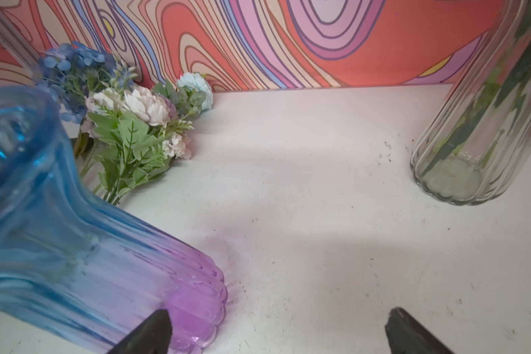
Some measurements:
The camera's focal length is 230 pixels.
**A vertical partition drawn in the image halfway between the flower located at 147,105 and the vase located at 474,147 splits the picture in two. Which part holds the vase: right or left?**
right

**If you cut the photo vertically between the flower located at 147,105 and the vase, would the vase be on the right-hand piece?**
yes

